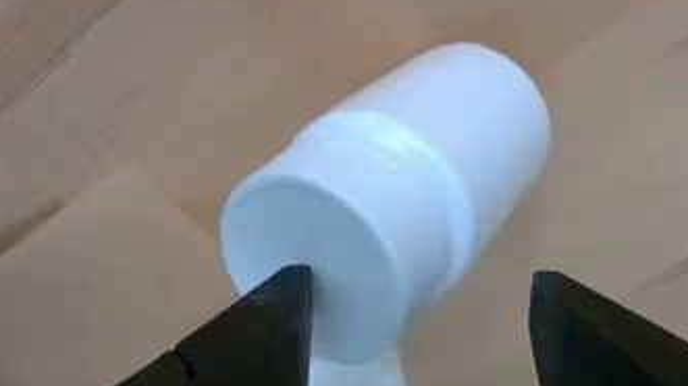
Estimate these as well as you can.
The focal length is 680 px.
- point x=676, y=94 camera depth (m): 0.199
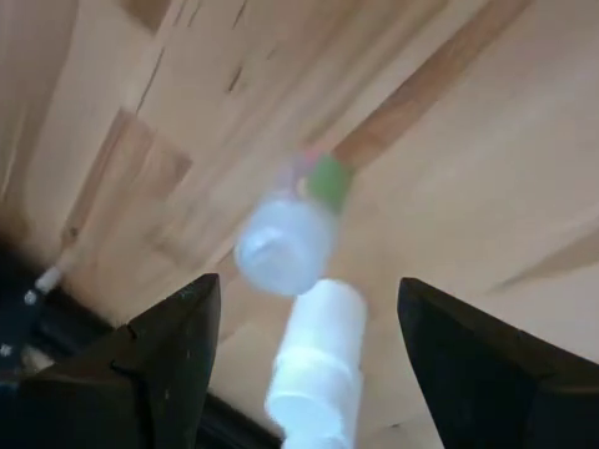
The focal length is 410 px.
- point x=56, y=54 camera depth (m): 0.183
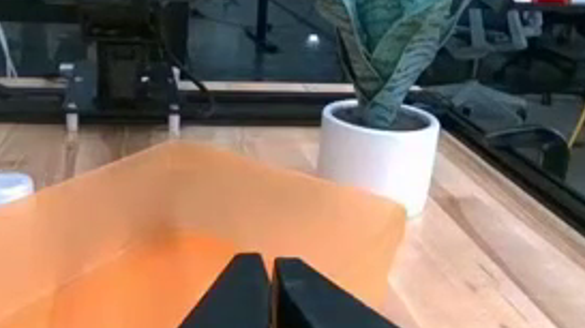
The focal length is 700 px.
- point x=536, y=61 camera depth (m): 3.477
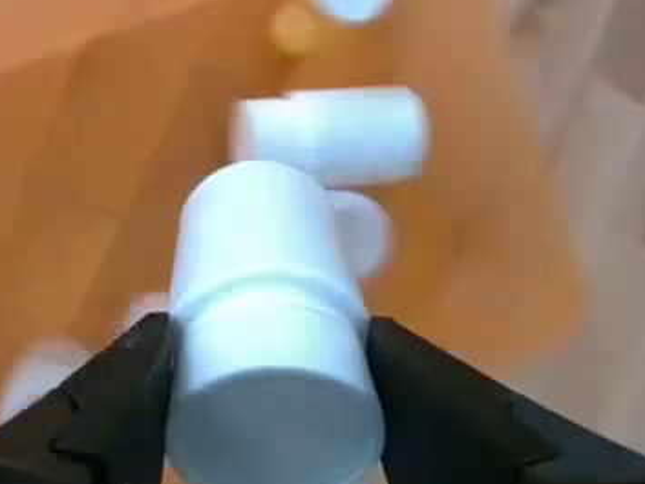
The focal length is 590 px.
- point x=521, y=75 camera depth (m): 0.324
